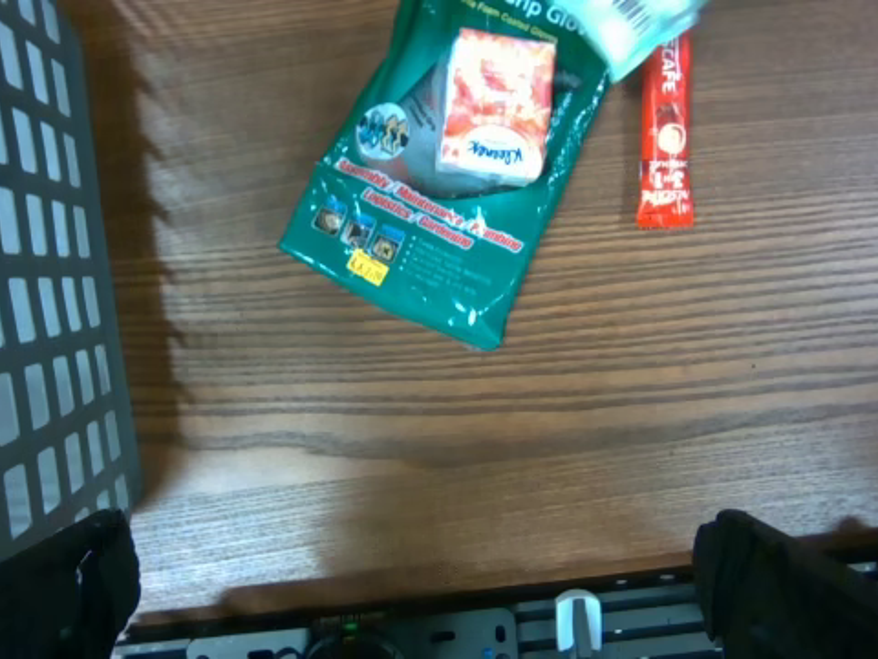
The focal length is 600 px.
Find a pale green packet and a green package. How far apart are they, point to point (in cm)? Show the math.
Pale green packet: pixel (628, 26), depth ≈ 31.3 cm
Green package: pixel (419, 231), depth ≈ 33.3 cm
Offset in the image plane ≈ 15.4 cm
Depth offset = 33.3 − 31.3 = 2.0 cm
Distance = √(offset in the image plane² + depth offset²) = √(15.4² + 2.0²) = 15.5 cm
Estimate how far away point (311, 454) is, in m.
0.37
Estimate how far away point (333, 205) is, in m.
0.33
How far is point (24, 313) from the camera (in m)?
0.24
